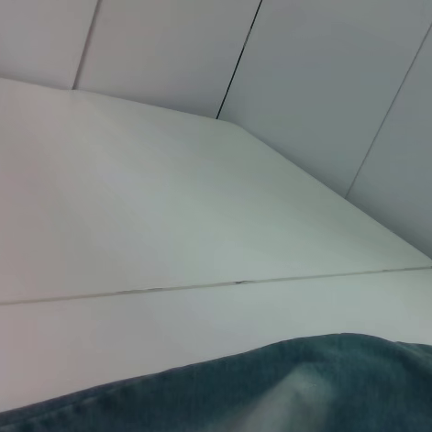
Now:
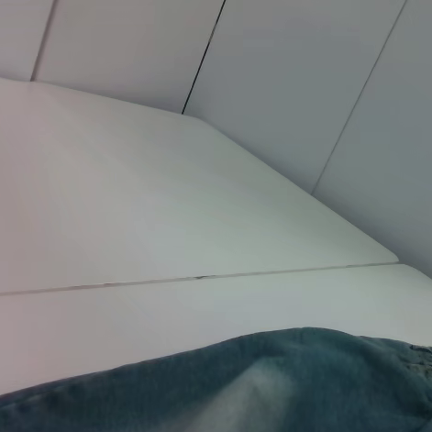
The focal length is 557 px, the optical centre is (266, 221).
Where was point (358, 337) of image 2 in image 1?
[395, 343]
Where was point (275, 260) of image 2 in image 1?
[311, 265]
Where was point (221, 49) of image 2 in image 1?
[255, 54]
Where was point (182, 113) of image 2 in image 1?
[216, 118]
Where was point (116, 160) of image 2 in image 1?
[155, 167]
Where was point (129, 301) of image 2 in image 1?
[173, 306]
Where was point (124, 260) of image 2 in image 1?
[166, 265]
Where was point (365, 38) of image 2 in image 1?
[399, 41]
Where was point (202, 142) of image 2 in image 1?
[236, 147]
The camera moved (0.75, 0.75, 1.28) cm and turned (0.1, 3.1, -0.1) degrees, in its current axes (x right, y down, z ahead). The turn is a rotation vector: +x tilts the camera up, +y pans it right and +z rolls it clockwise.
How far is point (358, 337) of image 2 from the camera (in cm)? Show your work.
Match in image 1: (395, 343)
Lens distortion: small
Corrected for the turn = (395, 343) rotated by (-0.1, -3.1, 0.1) degrees = (363, 343)
Parallax in y = 343 - 337 = 6 px, too small to triangulate
Depth by eye: about 48.7 cm
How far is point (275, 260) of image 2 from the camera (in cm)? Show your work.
Match in image 1: (311, 265)
Lens distortion: small
Corrected for the turn = (311, 265) rotated by (-0.1, -3.1, 0.1) degrees = (281, 266)
Parallax in x = 281 - 275 = 6 px, too small to triangulate
Depth by eye: about 70.6 cm
